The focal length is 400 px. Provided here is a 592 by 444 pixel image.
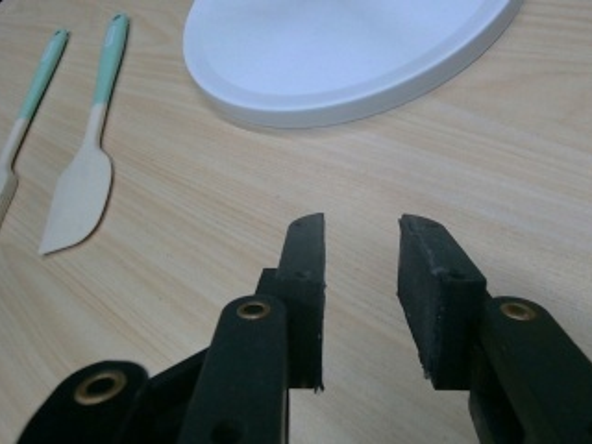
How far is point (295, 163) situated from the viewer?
0.196 metres

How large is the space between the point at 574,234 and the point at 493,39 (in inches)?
4.09

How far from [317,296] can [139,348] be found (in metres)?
0.135

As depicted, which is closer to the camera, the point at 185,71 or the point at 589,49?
the point at 589,49

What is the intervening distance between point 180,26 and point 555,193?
0.271m

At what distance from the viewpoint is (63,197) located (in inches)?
9.73

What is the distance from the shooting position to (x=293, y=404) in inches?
5.66

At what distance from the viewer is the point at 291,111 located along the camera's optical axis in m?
0.198

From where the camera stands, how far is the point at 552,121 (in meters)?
0.156

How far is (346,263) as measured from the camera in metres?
0.161

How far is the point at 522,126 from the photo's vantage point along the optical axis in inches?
6.29

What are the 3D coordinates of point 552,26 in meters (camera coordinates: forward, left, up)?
(0.177, -0.120, 0.091)

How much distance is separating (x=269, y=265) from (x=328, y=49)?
120mm

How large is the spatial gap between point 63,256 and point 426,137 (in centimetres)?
19.8

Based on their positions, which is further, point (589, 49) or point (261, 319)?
point (589, 49)

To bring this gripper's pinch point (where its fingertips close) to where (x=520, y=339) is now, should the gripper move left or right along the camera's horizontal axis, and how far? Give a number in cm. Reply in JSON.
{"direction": "right", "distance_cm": 1.7}

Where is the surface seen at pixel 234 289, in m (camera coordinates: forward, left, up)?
(0.176, 0.026, -0.029)

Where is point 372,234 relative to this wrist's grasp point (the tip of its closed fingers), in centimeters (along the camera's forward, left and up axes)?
(5.2, -1.4, 0.1)

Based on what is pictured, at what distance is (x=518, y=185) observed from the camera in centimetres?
14.9

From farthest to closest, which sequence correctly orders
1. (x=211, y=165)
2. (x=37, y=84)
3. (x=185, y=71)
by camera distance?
1. (x=37, y=84)
2. (x=185, y=71)
3. (x=211, y=165)

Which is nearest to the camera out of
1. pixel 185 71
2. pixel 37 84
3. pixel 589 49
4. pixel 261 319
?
pixel 261 319

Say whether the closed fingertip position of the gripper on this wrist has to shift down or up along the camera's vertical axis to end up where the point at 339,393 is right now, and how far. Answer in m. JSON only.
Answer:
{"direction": "down", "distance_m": 0.053}

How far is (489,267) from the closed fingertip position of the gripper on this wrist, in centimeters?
6.0

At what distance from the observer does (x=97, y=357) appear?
0.610 ft

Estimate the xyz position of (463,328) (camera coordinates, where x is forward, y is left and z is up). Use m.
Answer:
(0.071, -0.031, -0.019)

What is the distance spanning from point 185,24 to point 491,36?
0.628 ft

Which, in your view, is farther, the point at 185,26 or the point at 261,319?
the point at 185,26
